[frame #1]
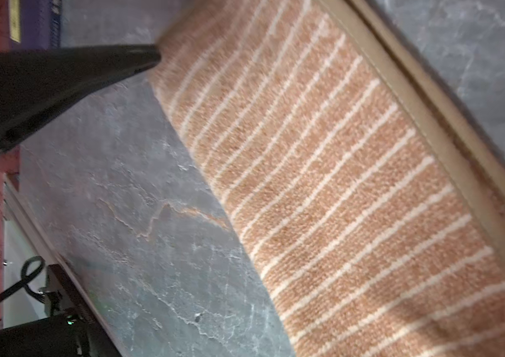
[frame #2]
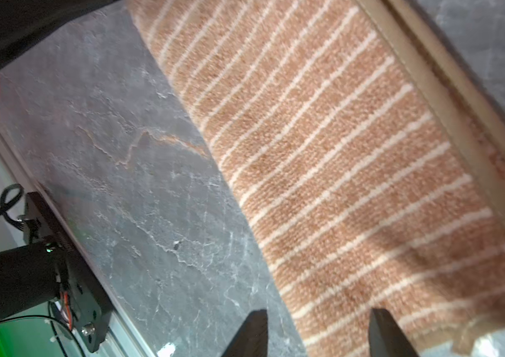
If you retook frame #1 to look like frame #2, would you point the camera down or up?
Down.
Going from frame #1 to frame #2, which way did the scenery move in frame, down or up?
Up.
